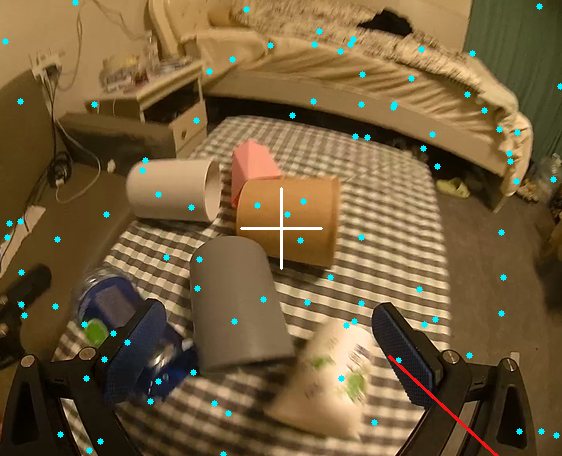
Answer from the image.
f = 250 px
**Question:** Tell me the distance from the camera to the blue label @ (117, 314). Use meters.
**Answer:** Roughly 0.142 m

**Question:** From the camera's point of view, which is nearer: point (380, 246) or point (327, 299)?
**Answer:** Point (327, 299)

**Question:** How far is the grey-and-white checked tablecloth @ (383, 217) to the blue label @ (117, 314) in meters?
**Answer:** Roughly 0.307 m

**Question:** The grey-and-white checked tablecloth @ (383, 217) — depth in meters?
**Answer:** Roughly 0.304 m

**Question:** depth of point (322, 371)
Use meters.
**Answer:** Roughly 0.140 m

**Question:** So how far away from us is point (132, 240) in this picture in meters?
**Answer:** Roughly 0.257 m

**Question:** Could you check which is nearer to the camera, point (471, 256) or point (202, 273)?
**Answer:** Point (202, 273)

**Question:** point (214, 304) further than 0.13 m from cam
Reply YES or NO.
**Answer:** YES

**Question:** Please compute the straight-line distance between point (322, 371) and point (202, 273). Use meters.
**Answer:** Roughly 0.110 m

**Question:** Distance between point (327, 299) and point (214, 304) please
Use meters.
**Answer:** Roughly 0.118 m

